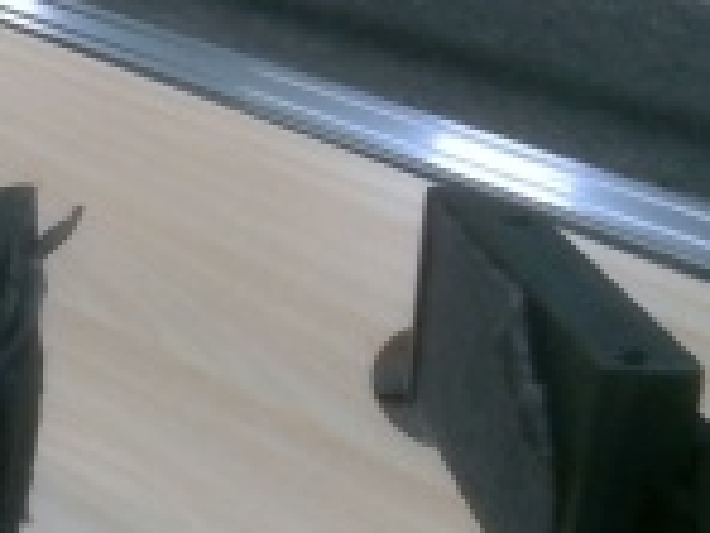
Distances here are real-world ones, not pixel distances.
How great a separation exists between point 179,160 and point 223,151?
0.73 inches

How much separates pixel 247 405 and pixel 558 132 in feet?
3.433

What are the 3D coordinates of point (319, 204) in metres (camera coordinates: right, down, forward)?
(-0.015, -0.025, 0.414)

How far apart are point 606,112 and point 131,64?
598 mm

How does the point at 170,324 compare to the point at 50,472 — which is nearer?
the point at 50,472

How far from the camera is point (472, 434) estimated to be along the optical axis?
93 mm

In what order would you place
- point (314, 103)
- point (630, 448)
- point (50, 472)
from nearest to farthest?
1. point (630, 448)
2. point (50, 472)
3. point (314, 103)

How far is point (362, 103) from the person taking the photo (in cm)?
132.5

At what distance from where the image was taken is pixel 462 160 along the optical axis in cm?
127.9

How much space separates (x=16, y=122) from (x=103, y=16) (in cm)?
102.9

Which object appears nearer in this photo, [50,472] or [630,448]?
[630,448]

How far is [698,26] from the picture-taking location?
4.851 feet

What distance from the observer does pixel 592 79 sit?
1405 mm

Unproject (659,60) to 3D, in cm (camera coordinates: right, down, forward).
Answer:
(38.0, -26.9, 143.4)

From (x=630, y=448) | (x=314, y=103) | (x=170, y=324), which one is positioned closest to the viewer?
(x=630, y=448)

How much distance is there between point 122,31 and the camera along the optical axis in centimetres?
137.6

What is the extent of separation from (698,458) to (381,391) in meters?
0.292

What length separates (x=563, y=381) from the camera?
0.080 metres

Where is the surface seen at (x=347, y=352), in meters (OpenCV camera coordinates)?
(-0.004, 0.030, 0.374)

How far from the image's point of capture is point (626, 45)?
1.447m

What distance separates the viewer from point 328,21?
56.51 inches

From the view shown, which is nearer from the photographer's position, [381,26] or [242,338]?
[242,338]
